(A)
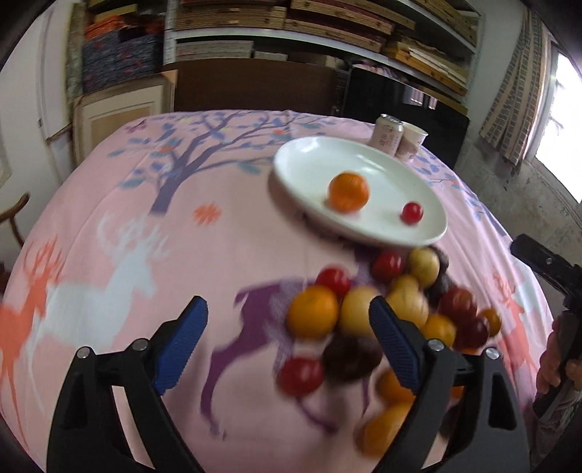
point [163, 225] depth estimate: 21.5 centimeters
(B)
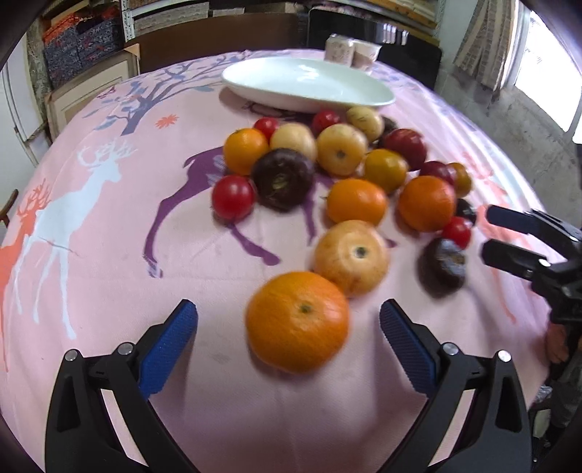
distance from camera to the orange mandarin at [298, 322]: 7.9 centimeters
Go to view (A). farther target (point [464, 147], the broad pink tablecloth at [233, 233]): point [464, 147]
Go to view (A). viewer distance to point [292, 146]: 31.5 centimeters
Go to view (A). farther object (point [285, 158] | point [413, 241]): point [285, 158]
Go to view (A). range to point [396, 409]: 10.7 centimeters
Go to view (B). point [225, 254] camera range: 13.7 centimeters
